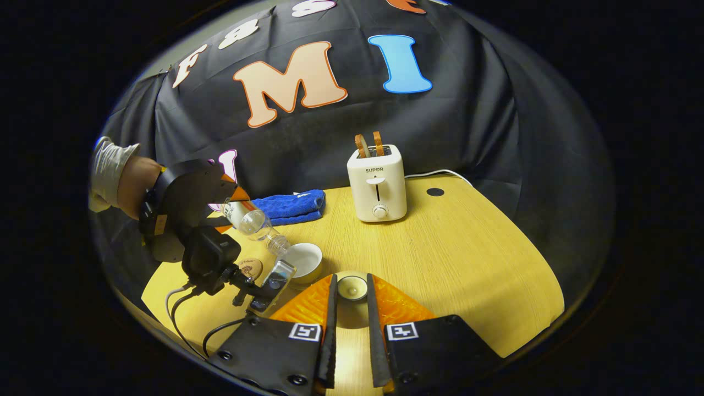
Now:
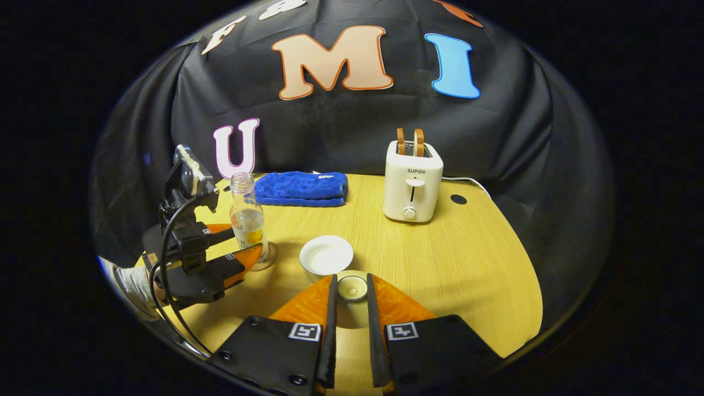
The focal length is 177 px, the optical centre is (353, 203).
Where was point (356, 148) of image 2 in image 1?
[327, 163]
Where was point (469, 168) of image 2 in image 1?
[441, 159]
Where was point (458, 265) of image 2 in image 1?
[440, 256]
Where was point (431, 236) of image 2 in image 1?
[408, 232]
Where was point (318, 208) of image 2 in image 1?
[298, 224]
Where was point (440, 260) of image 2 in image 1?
[419, 253]
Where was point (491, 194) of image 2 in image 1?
[472, 181]
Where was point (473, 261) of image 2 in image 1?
[458, 248]
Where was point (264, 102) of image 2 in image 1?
[237, 133]
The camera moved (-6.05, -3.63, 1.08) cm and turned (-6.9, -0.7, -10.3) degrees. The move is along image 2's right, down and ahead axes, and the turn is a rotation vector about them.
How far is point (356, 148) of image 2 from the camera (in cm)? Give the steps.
Match in image 1: (327, 163)
Lens distortion: too large to triangulate
Depth ~ 60.1 cm
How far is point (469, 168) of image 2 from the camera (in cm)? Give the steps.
Match in image 1: (441, 159)
Lens distortion: too large to triangulate
Depth ~ 50.3 cm
